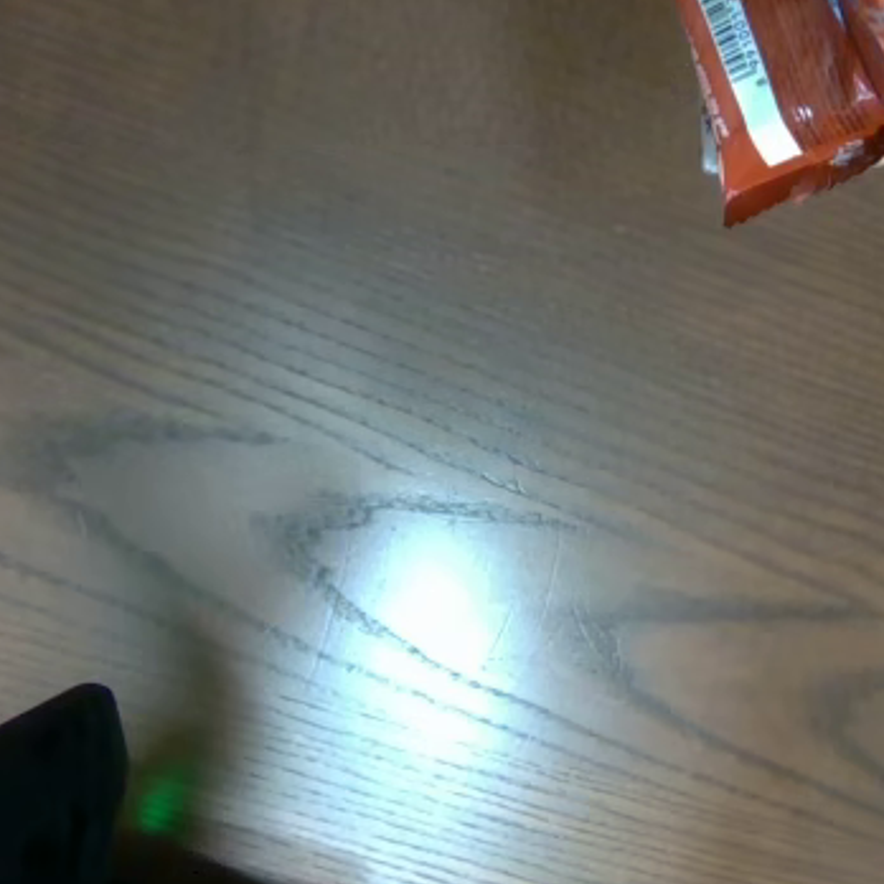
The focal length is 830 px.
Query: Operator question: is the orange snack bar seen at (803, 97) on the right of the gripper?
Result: yes
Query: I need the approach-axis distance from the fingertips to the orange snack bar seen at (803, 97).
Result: around 14.0 centimetres
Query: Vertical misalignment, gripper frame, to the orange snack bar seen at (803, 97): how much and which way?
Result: up: 6.0 centimetres
